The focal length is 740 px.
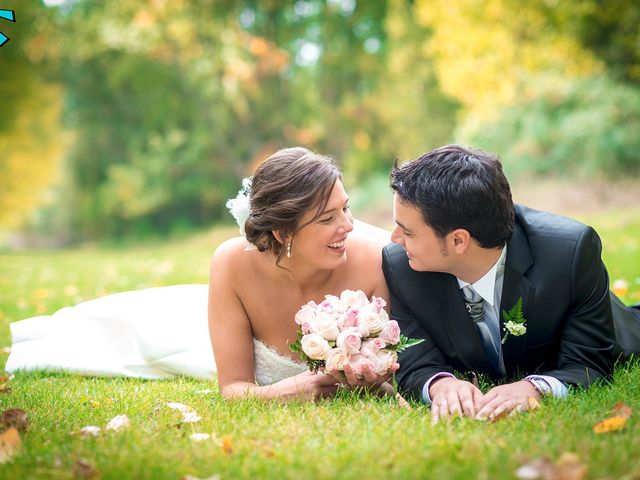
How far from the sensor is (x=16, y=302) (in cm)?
930

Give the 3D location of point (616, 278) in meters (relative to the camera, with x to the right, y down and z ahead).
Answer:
(3.10, 0.40, 7.69)

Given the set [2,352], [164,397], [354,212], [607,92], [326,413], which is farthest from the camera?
[354,212]

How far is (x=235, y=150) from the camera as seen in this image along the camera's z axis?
97.9 feet

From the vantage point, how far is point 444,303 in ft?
13.3

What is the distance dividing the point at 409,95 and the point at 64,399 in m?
21.5

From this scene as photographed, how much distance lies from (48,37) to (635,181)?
22.5 meters

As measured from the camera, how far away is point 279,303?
4.58 meters

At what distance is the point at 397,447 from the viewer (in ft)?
9.67

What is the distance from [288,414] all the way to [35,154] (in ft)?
91.3

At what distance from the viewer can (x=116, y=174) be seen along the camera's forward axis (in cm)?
2967

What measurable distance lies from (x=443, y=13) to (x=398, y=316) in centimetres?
1619

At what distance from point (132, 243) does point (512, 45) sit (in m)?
17.9

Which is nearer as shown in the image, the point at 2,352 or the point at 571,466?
the point at 571,466

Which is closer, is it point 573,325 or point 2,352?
point 573,325

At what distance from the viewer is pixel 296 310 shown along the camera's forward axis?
4.62m

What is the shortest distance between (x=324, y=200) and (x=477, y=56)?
16155mm

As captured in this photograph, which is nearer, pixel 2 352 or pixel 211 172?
pixel 2 352

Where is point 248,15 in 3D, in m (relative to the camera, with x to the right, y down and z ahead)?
(-2.78, -8.72, 28.62)

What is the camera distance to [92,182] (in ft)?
107

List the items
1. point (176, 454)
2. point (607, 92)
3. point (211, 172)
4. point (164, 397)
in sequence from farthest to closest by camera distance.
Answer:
point (211, 172) > point (607, 92) > point (164, 397) > point (176, 454)

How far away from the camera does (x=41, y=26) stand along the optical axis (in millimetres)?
28547

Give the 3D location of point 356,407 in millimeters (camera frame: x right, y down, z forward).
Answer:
(187, 858, 3775)
